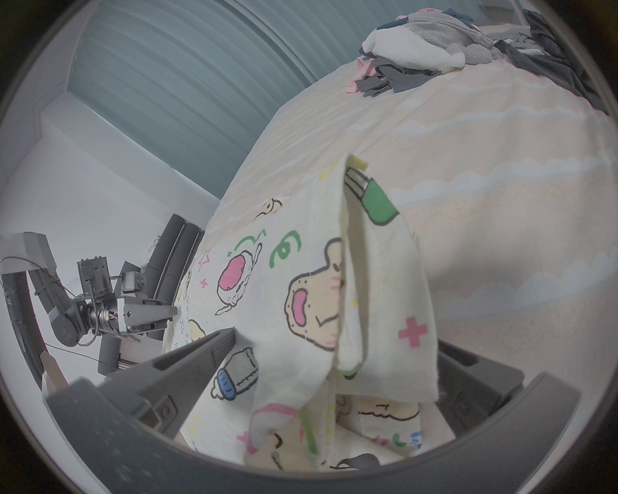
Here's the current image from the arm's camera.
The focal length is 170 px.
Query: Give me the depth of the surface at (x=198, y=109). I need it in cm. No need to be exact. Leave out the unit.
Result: 100
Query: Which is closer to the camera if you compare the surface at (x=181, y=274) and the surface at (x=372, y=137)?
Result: surface at (x=372, y=137)
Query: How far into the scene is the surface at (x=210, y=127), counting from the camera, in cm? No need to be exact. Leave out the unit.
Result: 116
